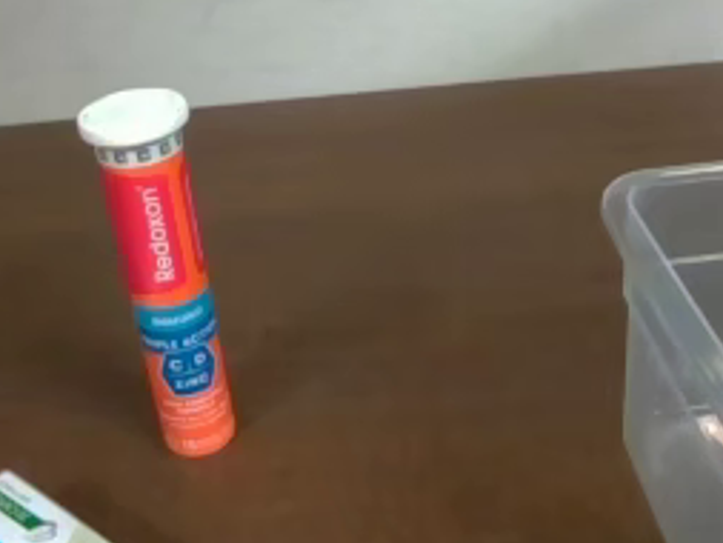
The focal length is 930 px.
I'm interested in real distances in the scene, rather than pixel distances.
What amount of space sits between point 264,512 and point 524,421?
0.334 ft

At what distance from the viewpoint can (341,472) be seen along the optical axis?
0.335m

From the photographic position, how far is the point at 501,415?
35.4cm

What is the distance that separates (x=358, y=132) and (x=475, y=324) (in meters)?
0.204

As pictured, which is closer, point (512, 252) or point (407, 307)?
point (407, 307)

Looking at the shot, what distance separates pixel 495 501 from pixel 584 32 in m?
0.379

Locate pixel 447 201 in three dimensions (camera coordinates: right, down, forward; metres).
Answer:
(0.044, -0.037, 0.490)

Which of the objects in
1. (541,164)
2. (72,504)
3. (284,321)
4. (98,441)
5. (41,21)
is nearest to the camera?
(72,504)

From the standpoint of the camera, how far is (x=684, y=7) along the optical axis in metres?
0.596

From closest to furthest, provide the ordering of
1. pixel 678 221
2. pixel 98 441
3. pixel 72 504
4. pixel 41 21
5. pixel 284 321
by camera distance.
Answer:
pixel 678 221
pixel 72 504
pixel 98 441
pixel 284 321
pixel 41 21

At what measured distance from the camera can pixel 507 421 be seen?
352 mm

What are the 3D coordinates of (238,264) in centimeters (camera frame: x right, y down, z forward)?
(-6.1, -0.4, 45.3)

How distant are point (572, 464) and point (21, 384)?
0.225 meters

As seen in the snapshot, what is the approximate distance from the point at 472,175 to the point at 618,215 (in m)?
0.235

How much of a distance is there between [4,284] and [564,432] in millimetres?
278

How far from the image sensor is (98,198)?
0.521 meters

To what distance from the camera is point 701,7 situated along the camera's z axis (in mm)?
597

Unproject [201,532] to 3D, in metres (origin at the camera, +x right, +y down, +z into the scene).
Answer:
(-0.055, 0.088, 0.316)

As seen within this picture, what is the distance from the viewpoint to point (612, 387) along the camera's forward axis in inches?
14.32

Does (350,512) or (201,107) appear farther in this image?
(201,107)

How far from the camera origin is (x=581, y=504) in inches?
12.45

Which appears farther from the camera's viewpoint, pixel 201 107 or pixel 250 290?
pixel 201 107

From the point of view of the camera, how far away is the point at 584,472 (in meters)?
0.328
